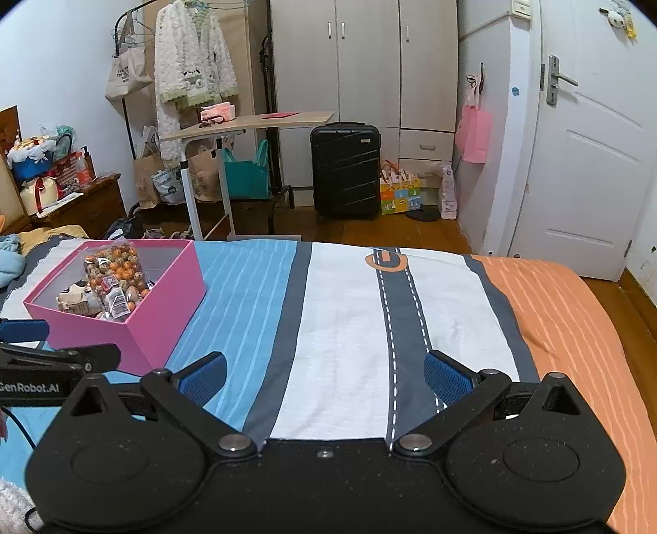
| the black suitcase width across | 36.0 centimeters |
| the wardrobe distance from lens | 135.5 centimeters |
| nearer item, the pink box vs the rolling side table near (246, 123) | the pink box |
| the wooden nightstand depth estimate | 94.5 centimeters |
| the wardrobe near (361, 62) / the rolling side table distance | 93.9 centimeters |
